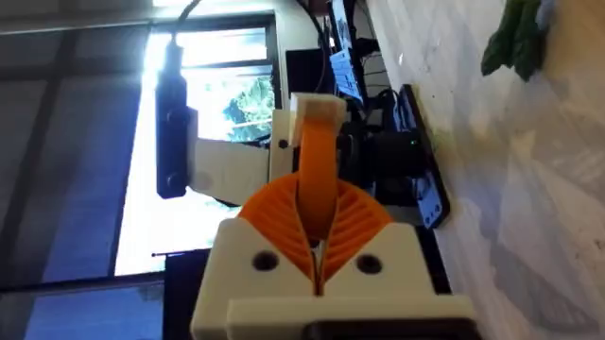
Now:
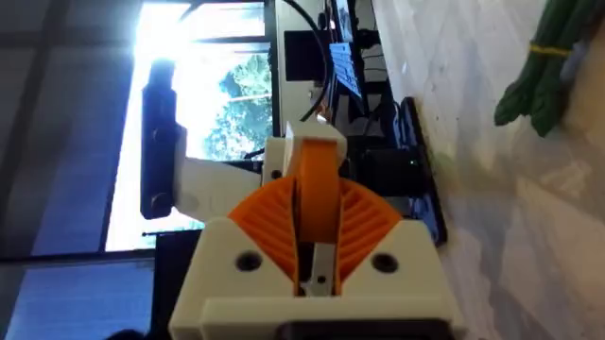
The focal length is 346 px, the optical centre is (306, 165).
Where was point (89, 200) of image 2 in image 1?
[98, 225]
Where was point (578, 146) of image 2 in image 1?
[559, 84]
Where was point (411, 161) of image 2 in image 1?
[412, 142]
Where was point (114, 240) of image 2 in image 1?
[123, 264]
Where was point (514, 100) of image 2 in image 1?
[497, 46]
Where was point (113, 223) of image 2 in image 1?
[122, 246]
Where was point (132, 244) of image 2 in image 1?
[141, 267]
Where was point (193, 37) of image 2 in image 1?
[196, 62]
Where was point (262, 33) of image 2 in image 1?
[264, 57]
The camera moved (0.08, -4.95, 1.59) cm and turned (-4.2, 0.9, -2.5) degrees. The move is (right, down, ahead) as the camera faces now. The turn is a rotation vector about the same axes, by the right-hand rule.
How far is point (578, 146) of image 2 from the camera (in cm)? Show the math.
Match in image 1: (559, 84)
Lens distortion: small
With the camera's turn undone = (559, 84) rotated by (4.2, -0.9, 2.5) degrees = (559, 69)
Disparity in y = 69 - 146 = -77 px
Pixels from centre = 69 - 165 = -96 px
Depth = (focal length · move down - pixels from centre · move ahead) / disparity = (346 · (-4.95) - (-96) · 1.59) / (-77) = (-1712.7 - (-152.64)) / (-77) = -1560.06 / (-77) = 20.3 cm
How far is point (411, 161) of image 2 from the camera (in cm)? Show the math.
Match in image 1: (412, 142)
Lens distortion: small
With the camera's turn undone = (412, 142) rotated by (4.2, -0.9, 2.5) degrees = (408, 121)
Disparity in y = 121 - 161 = -40 px
Pixels from centre = 121 - 165 = -44 px
Depth = (focal length · move down - pixels from centre · move ahead) / disparity = (346 · (-4.95) - (-44) · 1.59) / (-40) = (-1712.7 - (-69.96)) / (-40) = -1642.74 / (-40) = 41.1 cm
